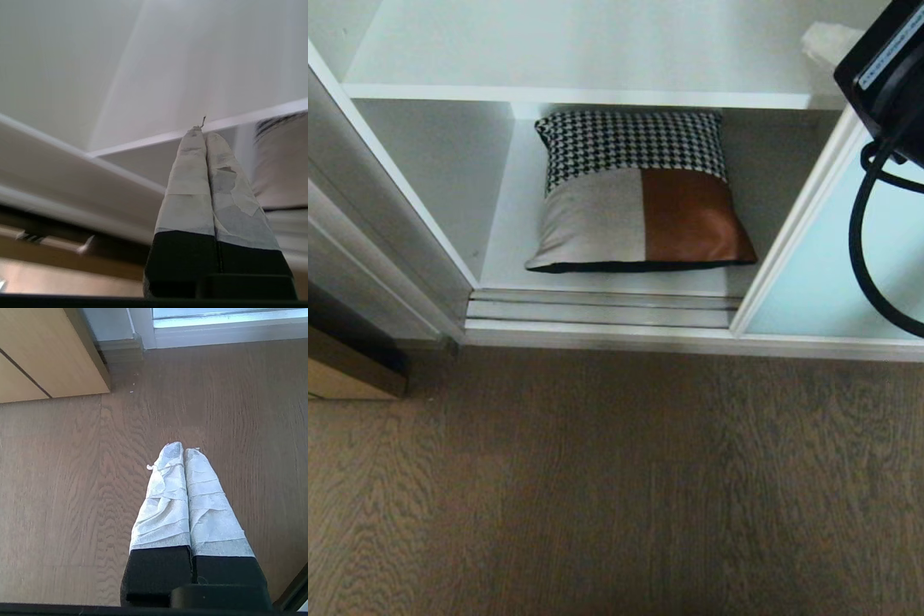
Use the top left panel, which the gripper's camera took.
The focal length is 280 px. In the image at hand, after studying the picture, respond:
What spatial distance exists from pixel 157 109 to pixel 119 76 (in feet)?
0.716

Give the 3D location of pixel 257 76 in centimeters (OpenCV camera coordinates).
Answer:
(10.4, -7.9, 27.3)

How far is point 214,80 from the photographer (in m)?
0.325

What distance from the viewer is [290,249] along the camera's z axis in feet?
2.060

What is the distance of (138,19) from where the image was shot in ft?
2.084

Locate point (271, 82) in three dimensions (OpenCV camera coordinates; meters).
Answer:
(0.111, -0.068, 0.255)

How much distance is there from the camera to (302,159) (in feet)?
1.795

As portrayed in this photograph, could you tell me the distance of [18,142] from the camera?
51.1 cm

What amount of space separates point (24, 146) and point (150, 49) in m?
0.288

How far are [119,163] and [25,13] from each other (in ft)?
1.064

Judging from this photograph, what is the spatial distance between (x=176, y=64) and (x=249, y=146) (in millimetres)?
452

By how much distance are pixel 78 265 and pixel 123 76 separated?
443mm

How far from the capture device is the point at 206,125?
0.998 feet

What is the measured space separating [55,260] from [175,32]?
538 mm

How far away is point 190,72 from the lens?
37.4cm

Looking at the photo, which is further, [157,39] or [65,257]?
[65,257]

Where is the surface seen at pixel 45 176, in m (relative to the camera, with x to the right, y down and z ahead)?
(-0.200, 0.042, 0.535)

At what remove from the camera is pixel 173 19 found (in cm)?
48.2

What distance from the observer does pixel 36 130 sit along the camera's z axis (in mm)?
525
